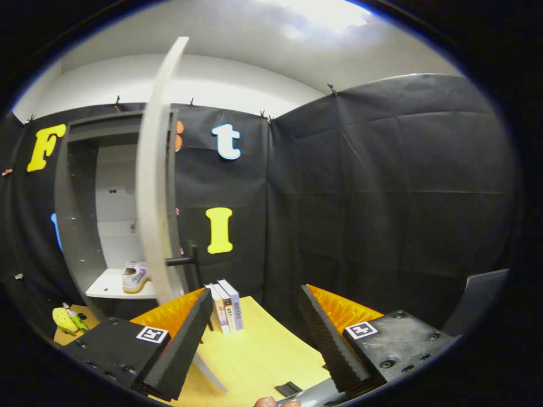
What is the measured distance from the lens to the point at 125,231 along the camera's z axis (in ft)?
1.847

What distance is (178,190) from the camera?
92.6 cm

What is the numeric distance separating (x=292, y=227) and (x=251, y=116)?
944 mm

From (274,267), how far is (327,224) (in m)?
0.523

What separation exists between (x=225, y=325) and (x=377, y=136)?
3.696 ft

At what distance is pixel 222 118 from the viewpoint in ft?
3.567

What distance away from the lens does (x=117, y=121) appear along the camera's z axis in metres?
0.338

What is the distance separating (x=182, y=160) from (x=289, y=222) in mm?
754

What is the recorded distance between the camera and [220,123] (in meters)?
1.080

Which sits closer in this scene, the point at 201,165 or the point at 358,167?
the point at 358,167

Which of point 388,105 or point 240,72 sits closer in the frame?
point 388,105

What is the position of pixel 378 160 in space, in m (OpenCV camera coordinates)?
(0.468, -0.217, 0.690)

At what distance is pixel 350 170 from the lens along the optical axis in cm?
80.1

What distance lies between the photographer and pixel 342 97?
2.585 ft

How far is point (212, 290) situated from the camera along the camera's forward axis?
0.644 m

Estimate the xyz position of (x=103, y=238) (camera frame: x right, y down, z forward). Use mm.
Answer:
(-677, 157, 506)

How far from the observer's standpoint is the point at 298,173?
105.7 cm

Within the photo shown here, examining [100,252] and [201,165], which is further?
[201,165]

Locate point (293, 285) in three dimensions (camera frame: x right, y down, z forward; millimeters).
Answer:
(150, 586, 1058)

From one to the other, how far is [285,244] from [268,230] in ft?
0.556

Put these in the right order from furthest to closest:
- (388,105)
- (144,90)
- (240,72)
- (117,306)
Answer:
(240,72) > (144,90) > (388,105) > (117,306)

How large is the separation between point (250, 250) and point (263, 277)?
274 millimetres

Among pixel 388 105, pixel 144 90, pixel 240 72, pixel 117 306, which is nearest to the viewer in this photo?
pixel 117 306
